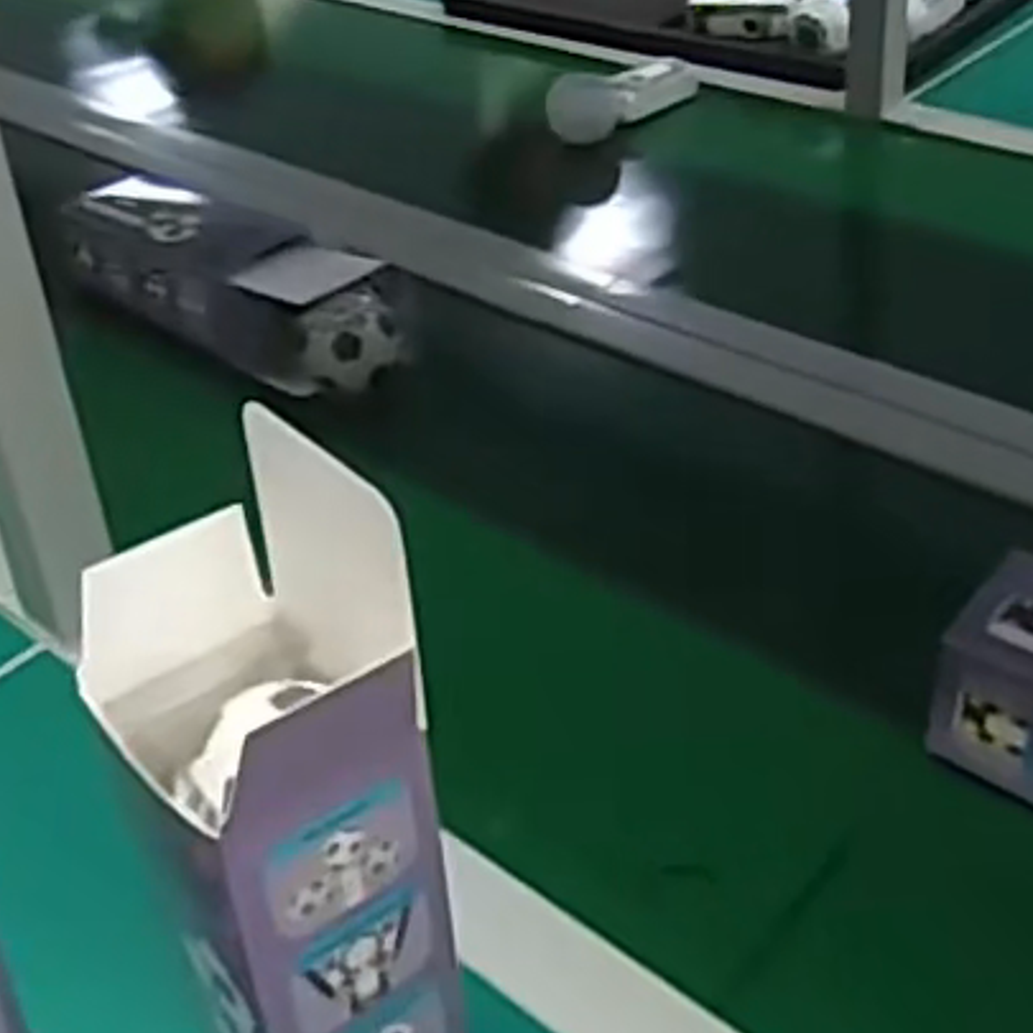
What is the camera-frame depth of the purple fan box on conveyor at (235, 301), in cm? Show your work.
Edge pixels: (61, 218), (406, 356)
Real size parallel to the image plane ≈ 25.6 cm
Size in the image = √((406 - 61)² + (356 - 218)²) = 372 px
Focal length ≈ 1420 px
Depth = focal length · real size / size in the image = 1420 · 25.6 / 372 = 97.7 cm
